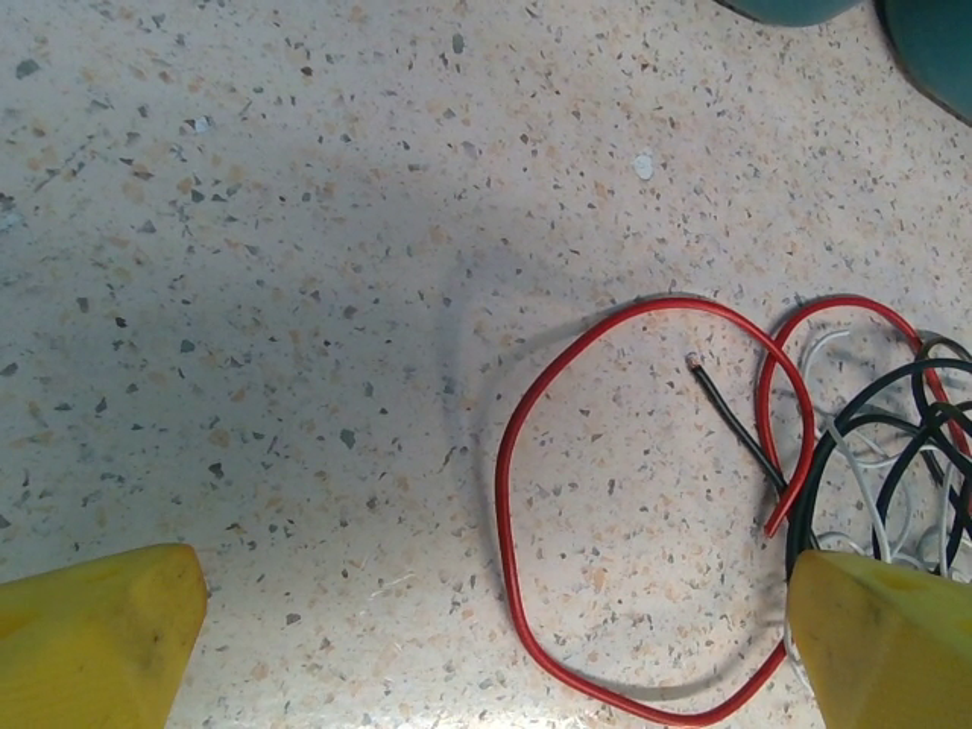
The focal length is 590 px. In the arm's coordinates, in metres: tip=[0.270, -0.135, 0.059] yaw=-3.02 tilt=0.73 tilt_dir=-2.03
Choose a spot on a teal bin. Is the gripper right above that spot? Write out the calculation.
Teal bin: pixel (930, 31)
Going straight down, the gripper lands at: (402, 534)
Offset right in the picture ≈ 0.189 m
Offset up in the picture ≈ 0.169 m
Picture right, in the arm's axes = (cos(yaw), sin(yaw)) = (cos(-3.02), sin(-3.02)) = (-0.993, -0.121)
Picture up, in the arm's axes = (-sin(yaw), cos(yaw)) = (0.121, -0.993)
Move = offset right × picture right + offset up × picture up = 0.189 × (-0.993, -0.121) + 0.169 × (0.121, -0.993) = (-0.167, -0.191) m
Goal = tip + move = (0.270, -0.135) + (-0.167, -0.191) = (0.103, -0.326) m
Length of the move = √((-0.167)² + (-0.191)²) = 0.254 m
Lined up (within 0.02 m)? 0.254 ≥ 0.02, so no
